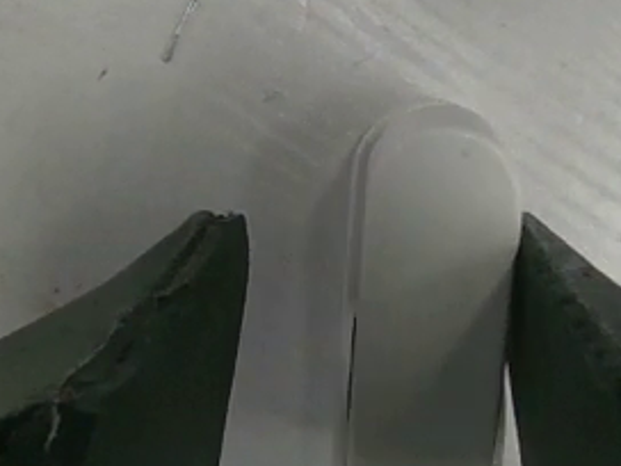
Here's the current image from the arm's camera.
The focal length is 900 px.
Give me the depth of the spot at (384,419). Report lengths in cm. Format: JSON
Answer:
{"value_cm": 13.1}
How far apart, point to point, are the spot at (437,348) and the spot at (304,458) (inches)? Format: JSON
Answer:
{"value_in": 2.1}
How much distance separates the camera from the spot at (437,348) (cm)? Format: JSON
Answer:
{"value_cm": 12.7}
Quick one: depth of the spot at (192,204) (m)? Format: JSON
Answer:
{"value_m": 0.162}
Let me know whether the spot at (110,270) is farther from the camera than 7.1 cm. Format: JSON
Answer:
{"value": true}
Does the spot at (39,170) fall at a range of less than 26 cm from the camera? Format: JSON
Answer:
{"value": true}
